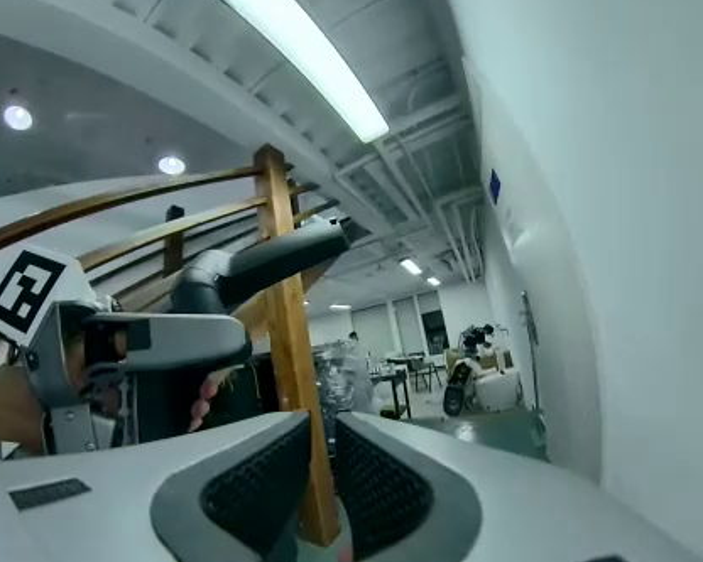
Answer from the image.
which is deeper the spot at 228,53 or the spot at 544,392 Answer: The spot at 544,392.
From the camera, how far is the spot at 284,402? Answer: 4.0 feet.
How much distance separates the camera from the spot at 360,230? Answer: 10.1 feet.
